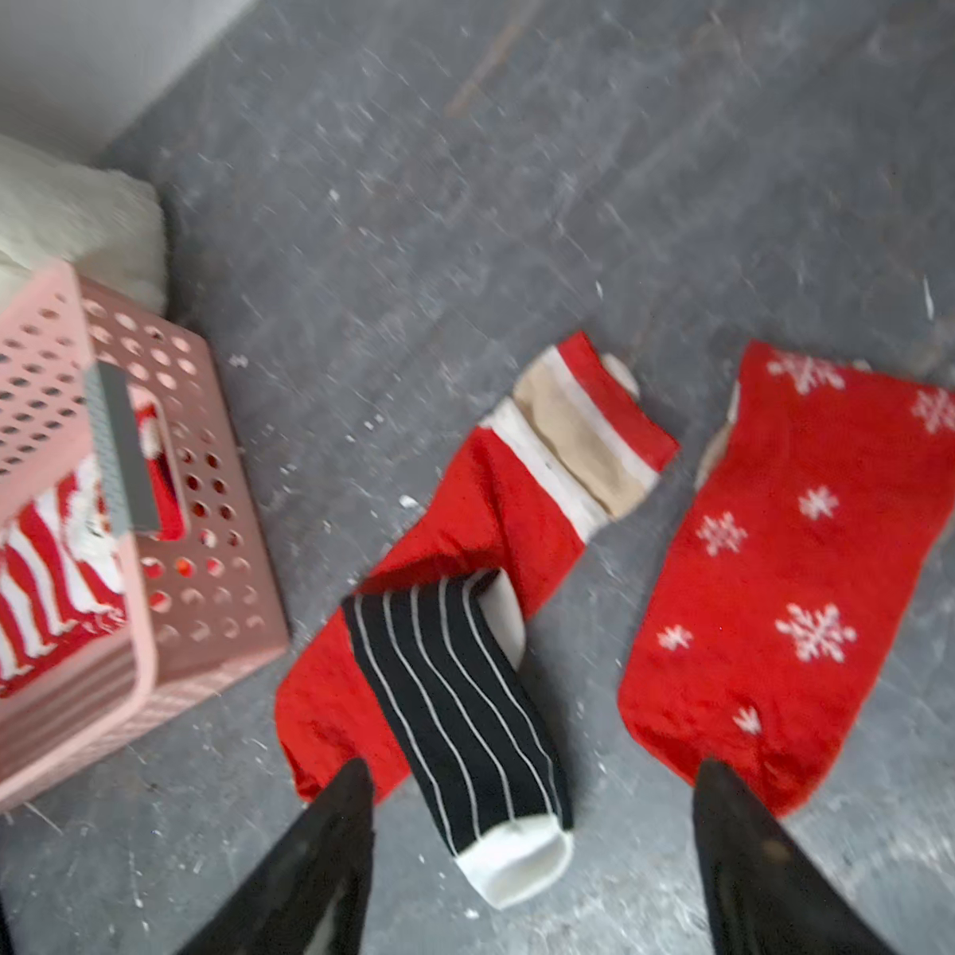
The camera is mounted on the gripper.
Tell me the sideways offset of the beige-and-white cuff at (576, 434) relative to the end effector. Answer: right 1.3 centimetres
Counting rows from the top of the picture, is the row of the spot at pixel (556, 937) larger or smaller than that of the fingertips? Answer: larger
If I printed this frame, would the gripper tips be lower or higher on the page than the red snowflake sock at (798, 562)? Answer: lower
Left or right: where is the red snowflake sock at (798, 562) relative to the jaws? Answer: right
